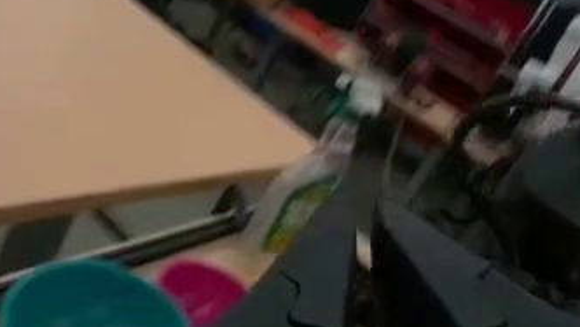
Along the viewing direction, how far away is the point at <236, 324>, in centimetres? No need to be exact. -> ~6 cm
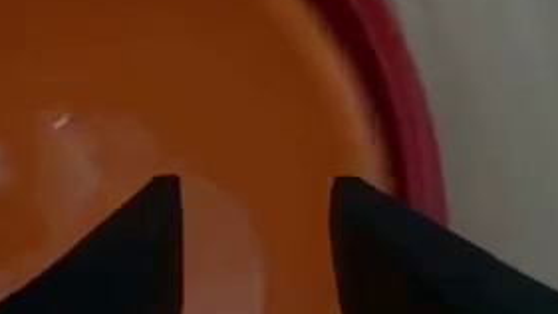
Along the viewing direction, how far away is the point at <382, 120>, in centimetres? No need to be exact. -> ~15 cm
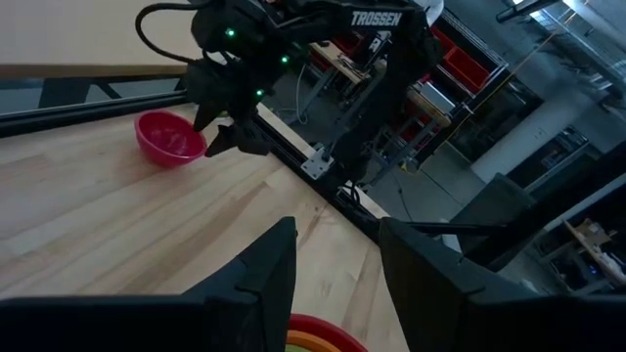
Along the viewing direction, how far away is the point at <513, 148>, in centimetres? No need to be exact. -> ~523 cm
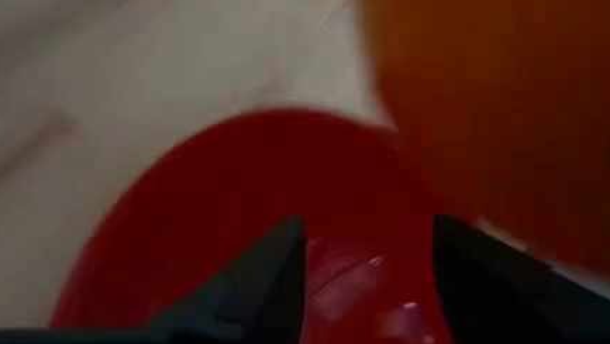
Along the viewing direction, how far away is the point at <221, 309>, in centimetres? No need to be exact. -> ~6 cm
